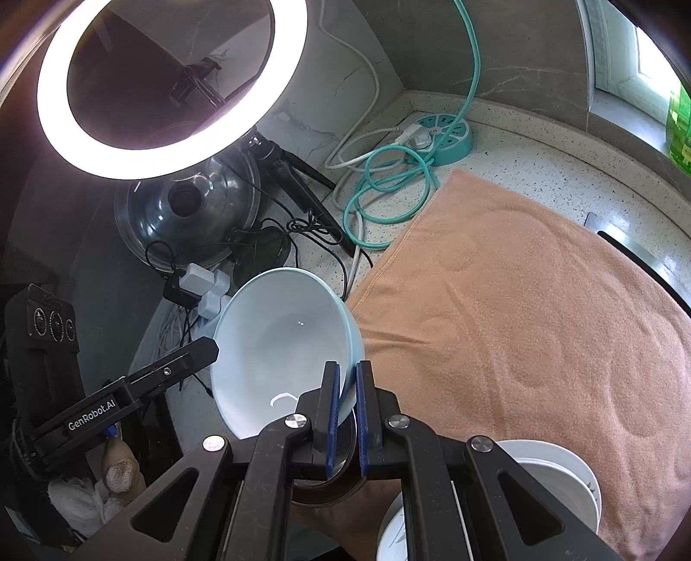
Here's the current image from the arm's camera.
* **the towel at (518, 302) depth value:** 21.0 centimeters
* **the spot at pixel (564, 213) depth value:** 23.7 centimeters
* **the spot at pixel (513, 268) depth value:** 22.3 centimeters
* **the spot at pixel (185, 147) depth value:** 19.7 centimeters
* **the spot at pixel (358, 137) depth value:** 37.8 centimeters
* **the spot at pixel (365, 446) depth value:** 7.1 centimeters
